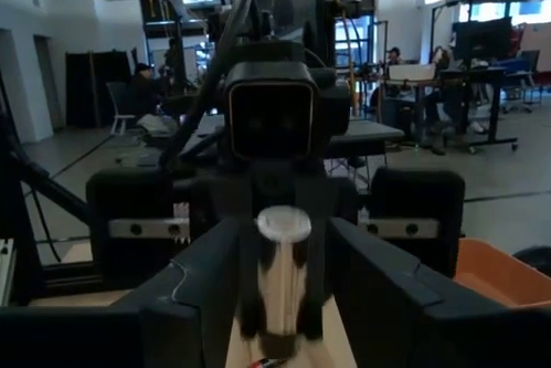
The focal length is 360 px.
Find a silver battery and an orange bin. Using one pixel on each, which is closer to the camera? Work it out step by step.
Silver battery: pixel (284, 224), depth ≈ 9.5 cm
Orange bin: pixel (493, 273), depth ≈ 51.2 cm
Comparison: 9.5 < 51.2
Closer: silver battery
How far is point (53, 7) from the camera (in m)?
5.38
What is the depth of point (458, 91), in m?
4.24
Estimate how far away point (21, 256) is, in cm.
54.4
